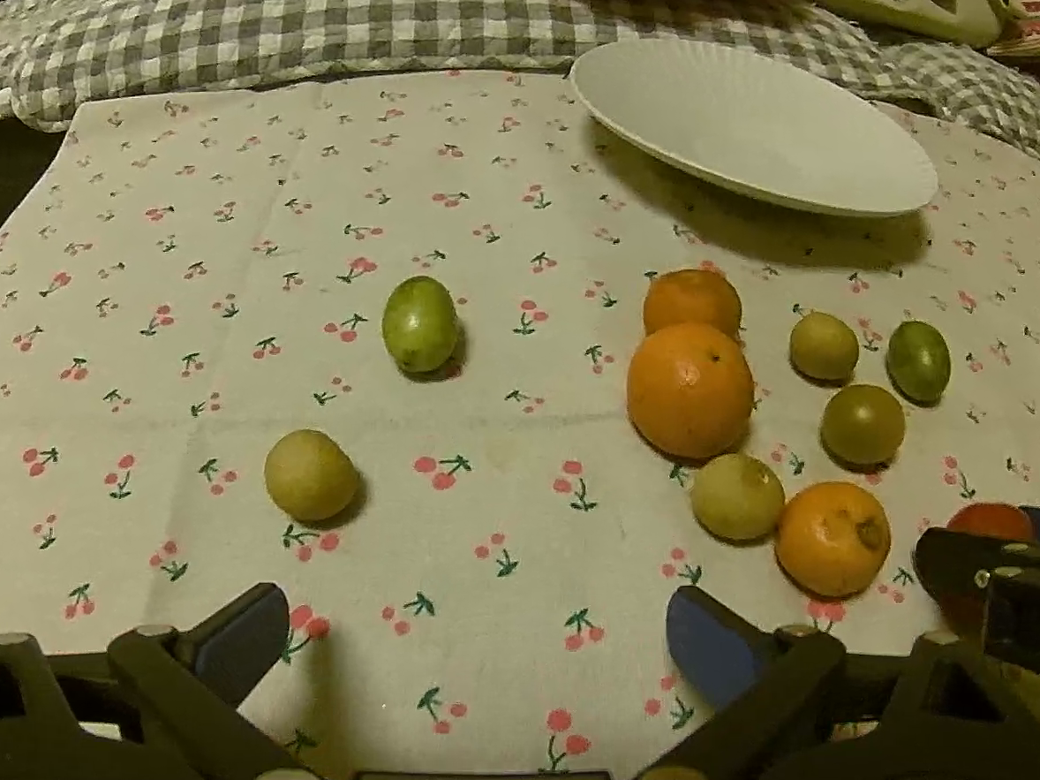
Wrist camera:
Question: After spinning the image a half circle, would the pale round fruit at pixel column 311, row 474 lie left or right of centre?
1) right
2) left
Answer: 1

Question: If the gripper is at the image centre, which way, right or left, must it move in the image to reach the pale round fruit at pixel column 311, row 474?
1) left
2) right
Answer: 1

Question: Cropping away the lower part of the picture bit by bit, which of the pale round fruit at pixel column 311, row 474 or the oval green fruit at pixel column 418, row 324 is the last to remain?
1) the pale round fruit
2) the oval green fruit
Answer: 2

